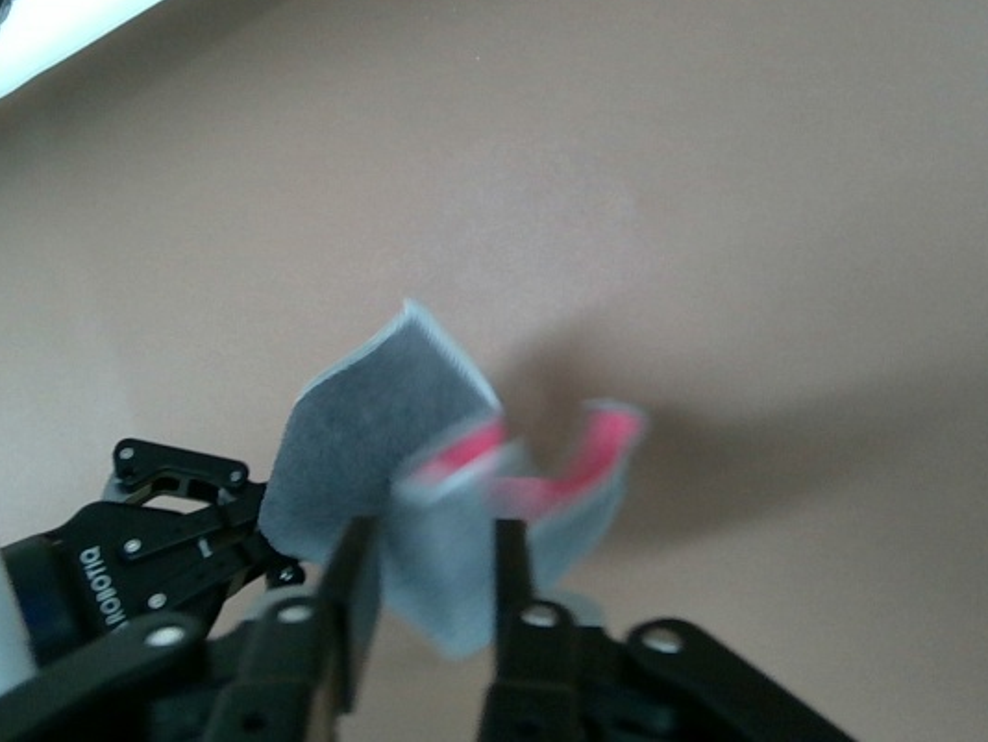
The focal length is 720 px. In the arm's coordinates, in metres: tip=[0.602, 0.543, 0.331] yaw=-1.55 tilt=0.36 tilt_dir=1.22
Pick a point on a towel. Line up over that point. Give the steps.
Towel: at (382, 448)
Going straight down, the gripper lands at: (632, 394)
Error right in the picture ≈ -0.040 m
Error up in the picture ≈ 0.015 m (as if seen from straight overhead; perspective puts the point's pixel below the landing spot)
Picture right, in the arm's axes = (cos(yaw), sin(yaw)) = (cos(-1.55), sin(-1.55)) = (0.021, -1.000)
Picture up, in the arm's axes = (-sin(yaw), cos(yaw)) = (1.000, 0.021)
Move = error right × picture right + error up × picture up = -0.040 × (0.021, -1.000) + 0.015 × (1.000, 0.021) = (0.014, 0.040) m
Goal = tip + move = (0.602, 0.543) + (0.014, 0.040) = (0.616, 0.583) m
Length of the move = √(0.014² + 0.040²) = 0.042 m
Lined up already (within 0.02 m)? 0.042 ≥ 0.02, so no
